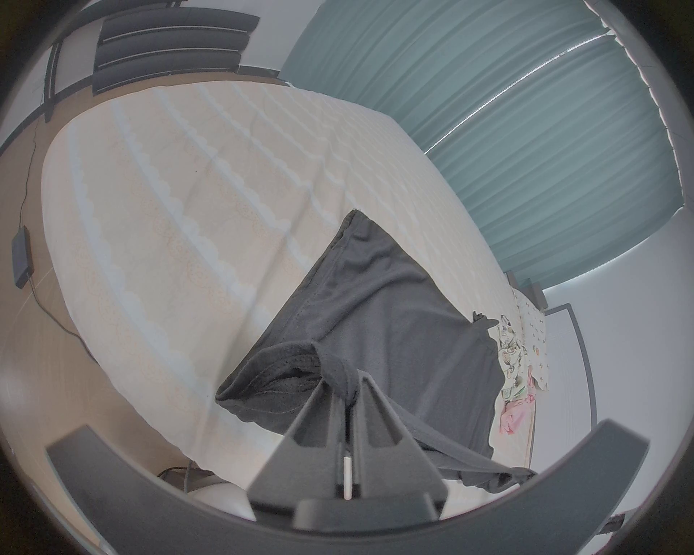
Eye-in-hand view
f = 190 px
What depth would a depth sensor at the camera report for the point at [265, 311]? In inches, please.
6.3
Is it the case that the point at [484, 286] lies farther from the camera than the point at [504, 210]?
no
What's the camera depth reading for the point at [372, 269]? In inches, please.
10.2
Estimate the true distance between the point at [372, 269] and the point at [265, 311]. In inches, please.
6.1
